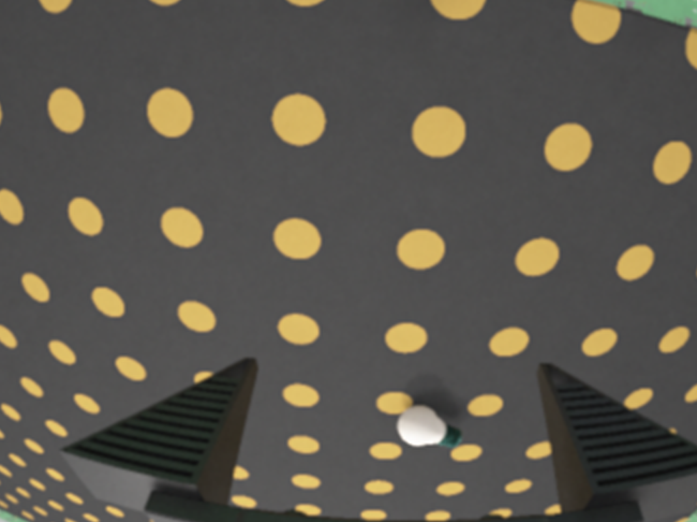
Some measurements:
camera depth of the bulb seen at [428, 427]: 267 mm
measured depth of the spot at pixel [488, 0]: 152 mm
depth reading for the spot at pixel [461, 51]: 165 mm
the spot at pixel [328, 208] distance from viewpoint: 209 mm
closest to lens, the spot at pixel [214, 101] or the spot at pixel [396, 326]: the spot at pixel [214, 101]
